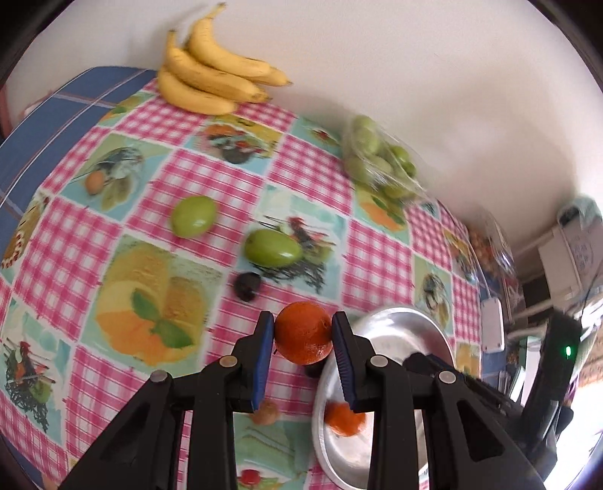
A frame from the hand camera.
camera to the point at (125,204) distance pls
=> The point at (125,204) sits about 18.9 cm away.
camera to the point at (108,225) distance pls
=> The point at (108,225) sits about 17.4 cm away.
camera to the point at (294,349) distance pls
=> The point at (294,349) sits about 11.6 cm away.
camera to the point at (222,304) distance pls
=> The point at (222,304) sits about 20.1 cm away.
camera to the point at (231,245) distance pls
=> The point at (231,245) sits about 22.6 cm away.
